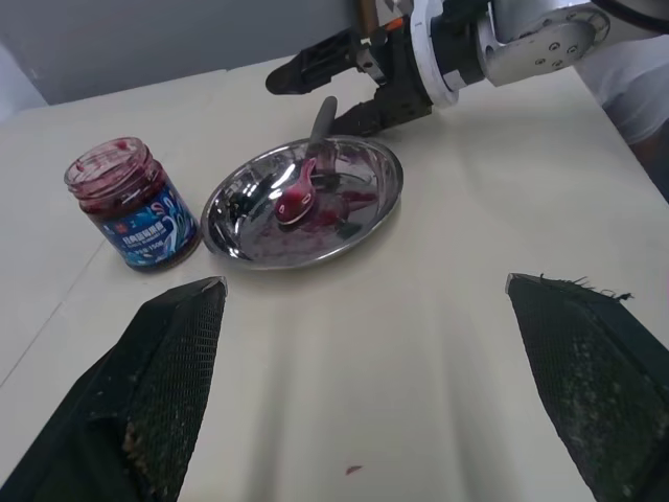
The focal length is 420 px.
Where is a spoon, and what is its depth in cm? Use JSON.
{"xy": [296, 201], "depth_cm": 29.4}
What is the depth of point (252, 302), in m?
0.25
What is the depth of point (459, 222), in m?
0.26
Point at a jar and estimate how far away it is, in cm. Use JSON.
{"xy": [123, 190], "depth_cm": 24.7}
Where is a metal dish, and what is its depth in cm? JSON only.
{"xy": [359, 177], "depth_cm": 29.2}
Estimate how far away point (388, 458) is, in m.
0.17
